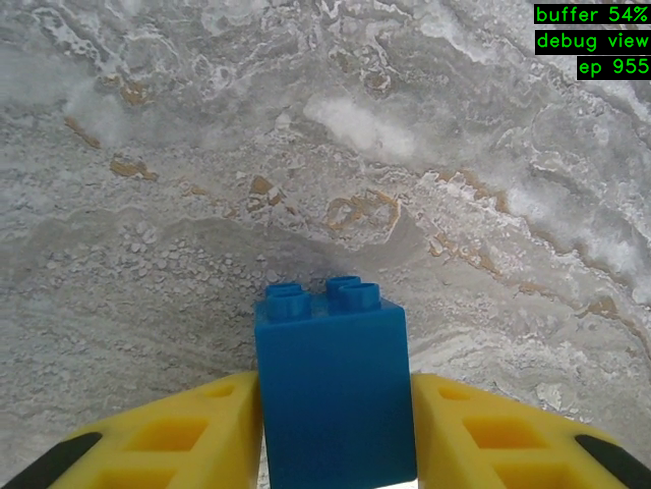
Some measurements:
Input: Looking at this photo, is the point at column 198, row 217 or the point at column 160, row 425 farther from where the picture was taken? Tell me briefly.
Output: The point at column 198, row 217, by depth.
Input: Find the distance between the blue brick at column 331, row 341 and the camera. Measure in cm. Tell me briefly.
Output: Approximately 8.3 cm.
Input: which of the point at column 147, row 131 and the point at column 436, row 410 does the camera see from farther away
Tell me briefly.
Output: It's the point at column 147, row 131.
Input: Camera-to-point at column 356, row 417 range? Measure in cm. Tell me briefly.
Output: 8.4 cm.
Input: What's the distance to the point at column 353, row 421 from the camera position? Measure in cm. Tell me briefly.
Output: It's about 8.4 cm away.
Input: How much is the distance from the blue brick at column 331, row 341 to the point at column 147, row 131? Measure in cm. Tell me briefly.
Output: Best guess: 7.3 cm.
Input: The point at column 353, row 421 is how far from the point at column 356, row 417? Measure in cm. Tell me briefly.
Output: Somewhere around 0.1 cm.
